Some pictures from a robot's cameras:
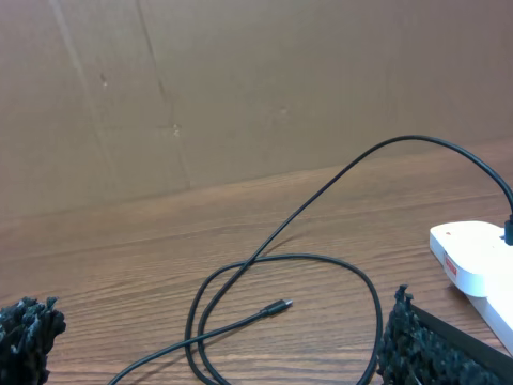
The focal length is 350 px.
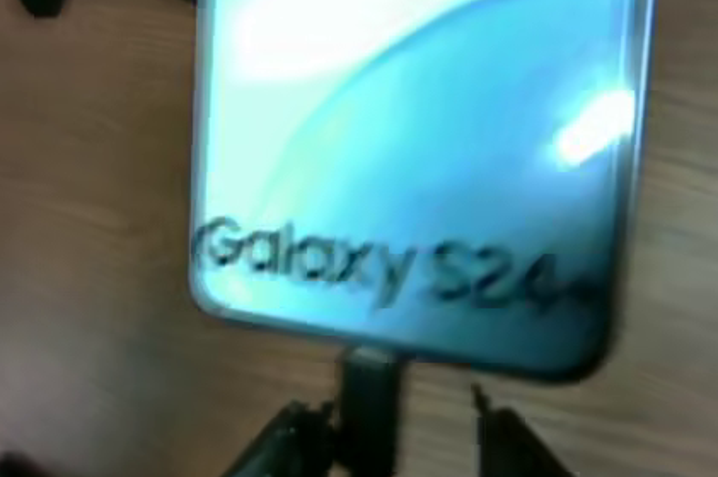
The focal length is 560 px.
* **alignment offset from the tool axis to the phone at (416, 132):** 0 cm to the right, then 5 cm up.
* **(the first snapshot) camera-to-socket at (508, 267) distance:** 26 cm.
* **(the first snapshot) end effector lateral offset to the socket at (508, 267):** 22 cm to the right.
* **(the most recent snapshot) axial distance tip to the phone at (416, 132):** 1 cm.
